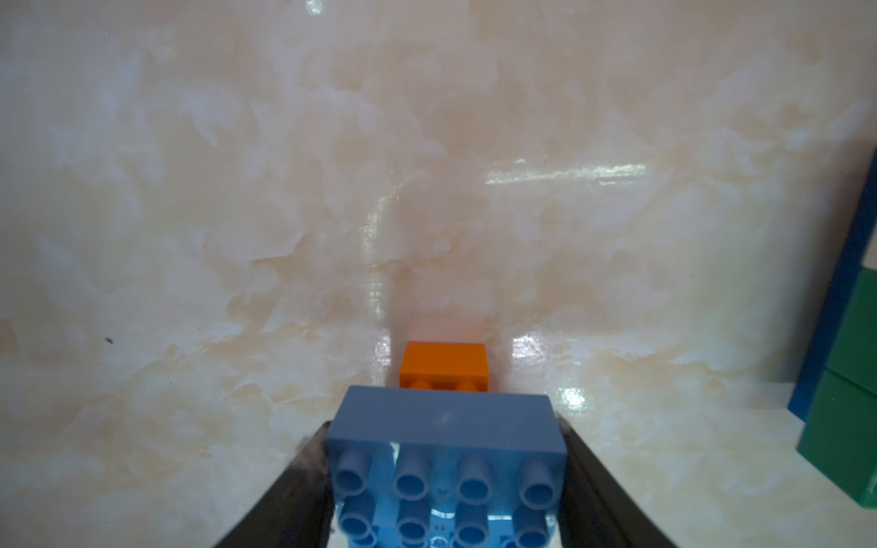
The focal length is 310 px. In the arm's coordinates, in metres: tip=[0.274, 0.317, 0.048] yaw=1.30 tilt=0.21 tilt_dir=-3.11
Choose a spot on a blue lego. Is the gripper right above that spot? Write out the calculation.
Blue lego: at (449, 465)
Where the gripper would land: (438, 445)
Error right in the image ≈ 0.004 m
Error up in the image ≈ 0.012 m (measured parallel to the ground, though from here the point appears below the landing spot)
Image right, in the arm's axes = (cos(yaw), sin(yaw)) = (cos(1.30), sin(1.30)) = (0.267, 0.964)
Image up, in the arm's axes = (-sin(yaw), cos(yaw)) = (-0.964, 0.267)
Move = error right × image right + error up × image up = 0.004 × (0.267, 0.964) + 0.012 × (-0.964, 0.267) = (-0.011, 0.007) m
Target = tip + move = (0.274, 0.317) + (-0.011, 0.007) = (0.263, 0.324) m
Length of the move = √((-0.011)² + 0.007²) = 0.013 m
Lined up (within 0.02 m)? 0.013 < 0.02, so yes
